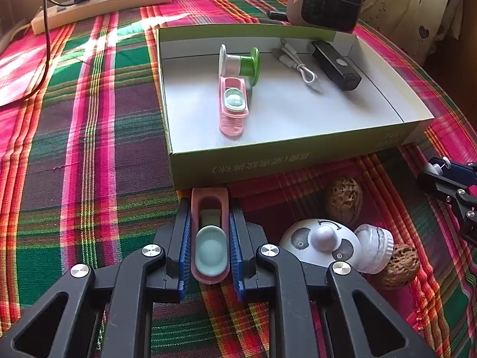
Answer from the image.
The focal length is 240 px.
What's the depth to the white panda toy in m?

0.096 m

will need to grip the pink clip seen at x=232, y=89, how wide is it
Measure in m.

0.018 m

